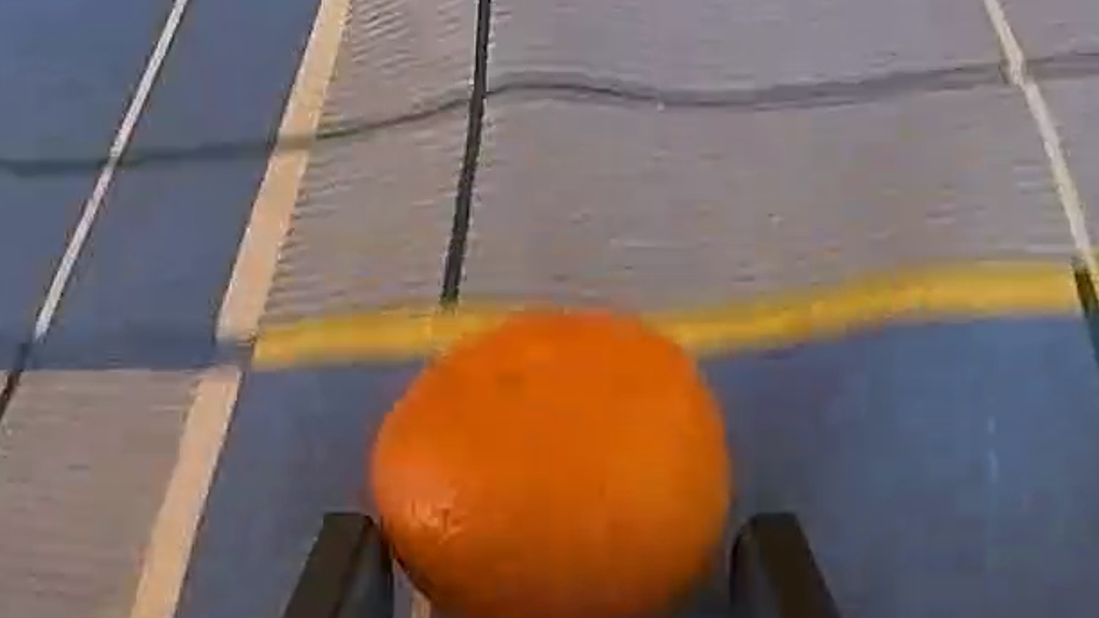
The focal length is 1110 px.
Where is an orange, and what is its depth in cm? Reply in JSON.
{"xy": [557, 464], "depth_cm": 10.9}
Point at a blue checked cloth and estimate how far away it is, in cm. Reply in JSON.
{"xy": [527, 35], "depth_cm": 20.0}
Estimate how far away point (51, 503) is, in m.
0.15
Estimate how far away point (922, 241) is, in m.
0.16
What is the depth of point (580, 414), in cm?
11.2
